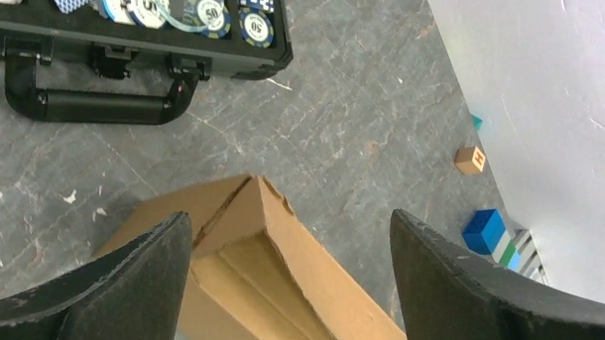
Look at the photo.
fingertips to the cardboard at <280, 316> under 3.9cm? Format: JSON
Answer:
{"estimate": false}
